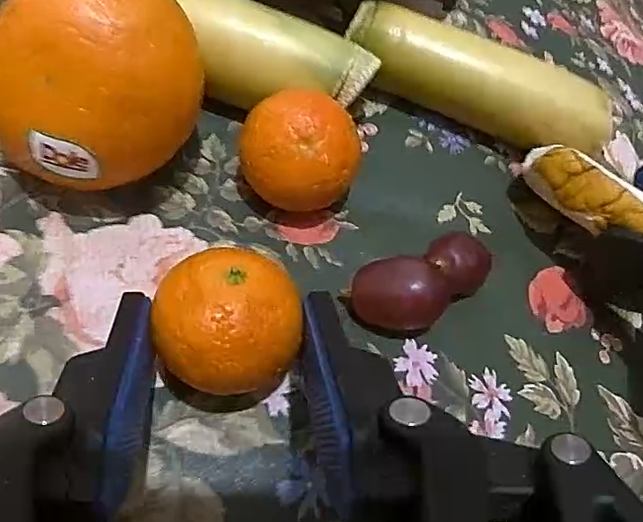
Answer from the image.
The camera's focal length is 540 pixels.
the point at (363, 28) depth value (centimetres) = 18.6
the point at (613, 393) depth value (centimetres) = 15.6
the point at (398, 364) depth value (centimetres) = 14.5
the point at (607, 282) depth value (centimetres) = 16.0
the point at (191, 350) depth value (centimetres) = 10.5
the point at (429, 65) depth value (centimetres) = 18.5
